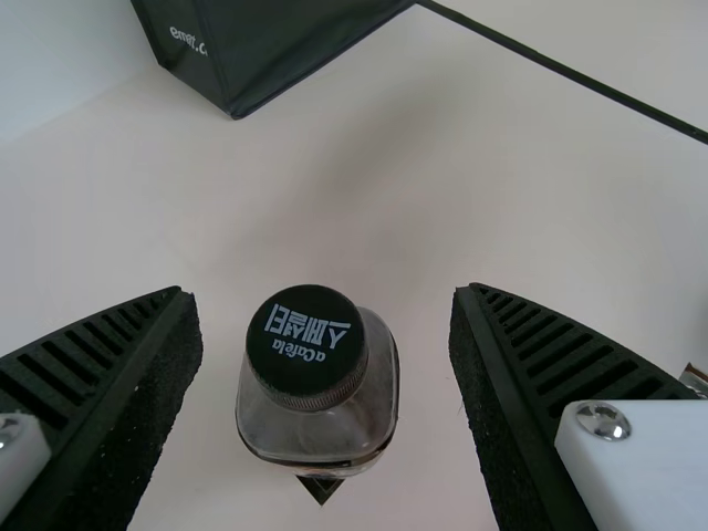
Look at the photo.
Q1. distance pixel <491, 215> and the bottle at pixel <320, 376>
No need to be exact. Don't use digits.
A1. twenty-eight centimetres

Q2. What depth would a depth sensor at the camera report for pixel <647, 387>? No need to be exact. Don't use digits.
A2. eight centimetres

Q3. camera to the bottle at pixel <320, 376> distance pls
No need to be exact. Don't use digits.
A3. thirteen centimetres

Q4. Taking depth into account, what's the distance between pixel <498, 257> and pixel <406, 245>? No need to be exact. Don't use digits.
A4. seven centimetres

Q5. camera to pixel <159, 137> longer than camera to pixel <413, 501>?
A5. yep

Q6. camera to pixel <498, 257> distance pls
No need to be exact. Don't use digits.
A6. thirty-five centimetres

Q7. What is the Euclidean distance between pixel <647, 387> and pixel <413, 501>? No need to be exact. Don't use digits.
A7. twenty-two centimetres

